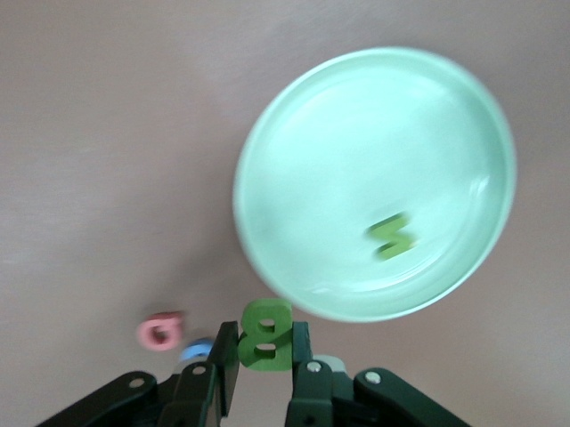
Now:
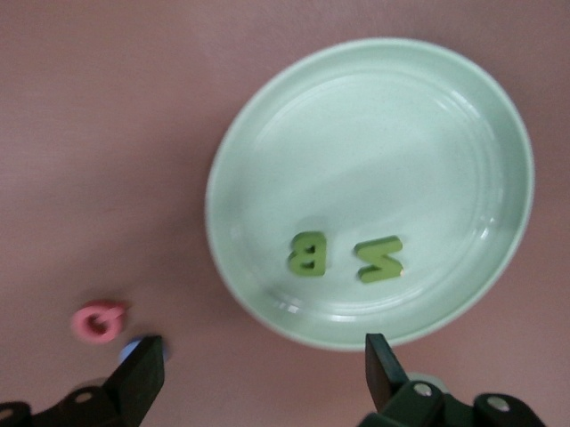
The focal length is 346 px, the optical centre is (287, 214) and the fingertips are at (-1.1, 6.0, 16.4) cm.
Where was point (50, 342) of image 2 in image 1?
[122, 356]
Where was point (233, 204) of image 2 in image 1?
[263, 210]
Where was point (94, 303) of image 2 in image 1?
[154, 316]
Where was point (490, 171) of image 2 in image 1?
[472, 143]
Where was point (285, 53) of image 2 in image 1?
[279, 80]
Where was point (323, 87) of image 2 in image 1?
[315, 100]
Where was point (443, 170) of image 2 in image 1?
[432, 149]
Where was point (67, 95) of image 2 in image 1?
[111, 145]
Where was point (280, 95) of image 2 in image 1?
[281, 113]
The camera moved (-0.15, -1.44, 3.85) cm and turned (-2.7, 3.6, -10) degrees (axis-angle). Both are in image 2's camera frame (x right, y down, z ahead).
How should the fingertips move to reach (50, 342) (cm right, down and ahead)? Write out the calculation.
Same point in image 1: (122, 356)
Lens distortion: small
Corrected for the turn = (122, 356) rotated by (2.7, -3.6, 10) degrees = (76, 309)
Shift in y = 309 - 342 = -33 px
Pixels from centre = 309 - 214 = 95 px
Depth = (focal length × move down - pixels from centre × move ahead) / shift = (346 × (-1.44) - 95 × 3.85) / (-33) = (-498.24 - 365.75) / (-33) = -863.99 / (-33) = 26.2 cm
Right of the camera ≈ -18.2 cm
Down from the camera ≈ 9.8 cm
From the fingertips = (right, down, depth) - fingertips = (-18.2, 9.8, 26.2) - (-1.1, 6.0, 16.4) = (-17.1, 3.8, 9.8) cm
Between the fingers? no
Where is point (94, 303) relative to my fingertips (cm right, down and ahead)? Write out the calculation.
Same point in image 1: (154, 316)
Lens distortion: small
Corrected for the turn = (154, 316) rotated by (2.7, -3.6, 10) degrees = (115, 274)
Shift in y = 274 - 303 = -29 px
Pixels from centre = 274 - 214 = 60 px
Depth = (focal length × move down - pixels from centre × move ahead) / shift = (346 × (-1.44) - 60 × 3.85) / (-29) = (-498.24 - 231) / (-29) = -729.24 / (-29) = 25.1 cm
Right of the camera = (x - centre x) × depth / focal length = (94 - 287) × 25.1 / 346 = -14.0 cm
Down from the camera = (y - centre y) × depth / focal length = (303 - 214) × 25.1 / 346 = 6.5 cm
From the fingertips = (right, down, depth) - fingertips = (-14.0, 6.5, 25.1) - (-1.1, 6.0, 16.4) = (-12.9, 0.5, 8.7) cm
Between the fingers? no
